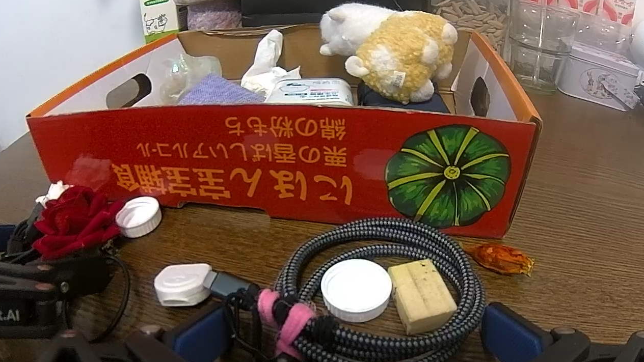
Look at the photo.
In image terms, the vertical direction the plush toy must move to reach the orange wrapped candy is down.
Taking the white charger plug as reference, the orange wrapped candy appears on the right side in the photo.
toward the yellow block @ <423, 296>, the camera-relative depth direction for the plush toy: closer
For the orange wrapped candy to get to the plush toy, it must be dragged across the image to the left.
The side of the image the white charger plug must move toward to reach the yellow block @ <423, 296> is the right.
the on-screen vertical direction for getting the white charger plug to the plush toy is up
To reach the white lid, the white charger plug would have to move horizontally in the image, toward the right.
